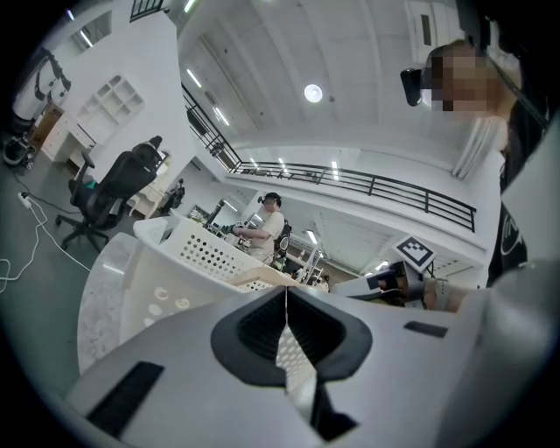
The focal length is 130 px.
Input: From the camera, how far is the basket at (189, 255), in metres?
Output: 0.269 m from the camera.
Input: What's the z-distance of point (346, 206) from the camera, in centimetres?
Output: Approximately 252.3 cm.
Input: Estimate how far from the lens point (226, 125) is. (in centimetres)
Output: It's 620.0 cm away.
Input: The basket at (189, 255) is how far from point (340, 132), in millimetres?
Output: Roughly 5326 mm.
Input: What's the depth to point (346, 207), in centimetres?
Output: It's about 249.9 cm away.
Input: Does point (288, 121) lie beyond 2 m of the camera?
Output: yes
